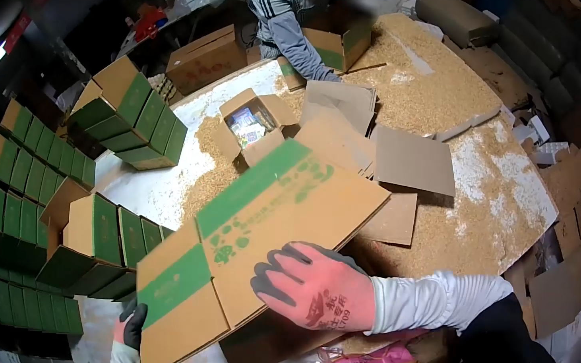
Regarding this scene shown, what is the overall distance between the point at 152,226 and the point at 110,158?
0.74 m

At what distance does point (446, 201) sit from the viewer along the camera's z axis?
620mm

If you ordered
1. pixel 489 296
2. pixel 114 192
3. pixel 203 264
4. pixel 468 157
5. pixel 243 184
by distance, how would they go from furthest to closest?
pixel 114 192 > pixel 468 157 > pixel 243 184 > pixel 203 264 > pixel 489 296

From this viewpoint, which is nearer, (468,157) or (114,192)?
(468,157)

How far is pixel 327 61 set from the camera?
0.91 m

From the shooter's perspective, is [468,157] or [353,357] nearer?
[353,357]

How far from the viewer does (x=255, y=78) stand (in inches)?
41.56

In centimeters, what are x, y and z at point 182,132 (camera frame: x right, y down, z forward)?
(-47.5, -21.0, 98.2)

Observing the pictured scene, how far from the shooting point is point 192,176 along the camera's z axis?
2.963 ft

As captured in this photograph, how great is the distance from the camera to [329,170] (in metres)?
0.36

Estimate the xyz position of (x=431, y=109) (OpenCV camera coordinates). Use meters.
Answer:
(0.455, -0.233, 0.671)

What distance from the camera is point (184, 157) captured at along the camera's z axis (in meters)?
0.96

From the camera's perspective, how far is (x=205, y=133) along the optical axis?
944 mm

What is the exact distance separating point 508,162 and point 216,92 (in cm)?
127.7

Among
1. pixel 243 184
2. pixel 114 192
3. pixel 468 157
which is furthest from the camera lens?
pixel 114 192

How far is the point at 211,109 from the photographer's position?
3.393ft

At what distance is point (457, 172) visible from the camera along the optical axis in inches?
25.35

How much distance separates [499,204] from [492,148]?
20.8 centimetres

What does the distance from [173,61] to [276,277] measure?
2.10m

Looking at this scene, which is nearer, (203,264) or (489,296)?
(489,296)

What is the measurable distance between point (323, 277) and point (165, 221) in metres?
0.82

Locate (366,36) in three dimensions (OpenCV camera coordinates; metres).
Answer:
(0.319, -0.629, 0.885)

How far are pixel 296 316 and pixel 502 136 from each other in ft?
3.07
